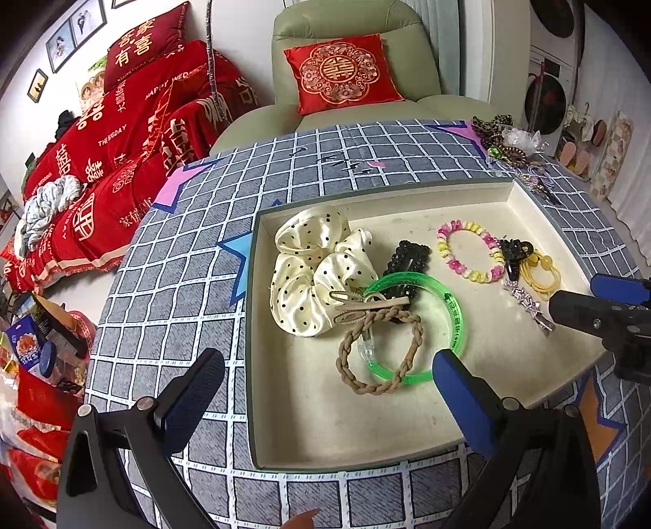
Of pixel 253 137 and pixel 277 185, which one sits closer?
pixel 277 185

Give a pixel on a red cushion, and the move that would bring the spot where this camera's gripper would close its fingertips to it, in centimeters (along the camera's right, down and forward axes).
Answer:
(341, 73), offset (5.0, -81.6, 59.0)

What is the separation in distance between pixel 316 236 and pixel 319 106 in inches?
33.97

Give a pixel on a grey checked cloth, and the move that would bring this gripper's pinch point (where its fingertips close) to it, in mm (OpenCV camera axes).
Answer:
(170, 292), offset (-167, -20, 97)

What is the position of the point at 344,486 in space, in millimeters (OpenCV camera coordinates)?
(10, 130, 117)

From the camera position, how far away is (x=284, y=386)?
6.28 inches

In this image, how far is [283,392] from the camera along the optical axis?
0.514ft

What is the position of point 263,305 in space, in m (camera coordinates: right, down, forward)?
(-0.049, 0.020, 0.183)

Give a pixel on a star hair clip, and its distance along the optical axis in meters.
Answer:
[527, 300], 0.164 meters

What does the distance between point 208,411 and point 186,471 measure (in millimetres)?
58

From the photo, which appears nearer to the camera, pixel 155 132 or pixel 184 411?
pixel 184 411

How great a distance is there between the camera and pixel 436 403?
139 mm

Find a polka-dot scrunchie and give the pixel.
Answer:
(312, 263)

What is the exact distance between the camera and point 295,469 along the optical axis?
0.339 feet

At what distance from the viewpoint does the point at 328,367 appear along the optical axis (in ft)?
0.54

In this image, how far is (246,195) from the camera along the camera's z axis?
30.5 centimetres

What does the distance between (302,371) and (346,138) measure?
0.36 meters

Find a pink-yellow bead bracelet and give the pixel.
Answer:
[467, 252]

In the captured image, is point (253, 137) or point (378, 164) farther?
point (253, 137)

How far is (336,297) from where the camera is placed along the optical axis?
0.17 metres

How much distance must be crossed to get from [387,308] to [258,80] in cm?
167.1

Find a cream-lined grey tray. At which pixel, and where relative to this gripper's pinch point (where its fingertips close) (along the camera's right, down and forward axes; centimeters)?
(309,440), offset (-1.2, 6.9, 0.7)

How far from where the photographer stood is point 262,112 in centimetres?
71.1
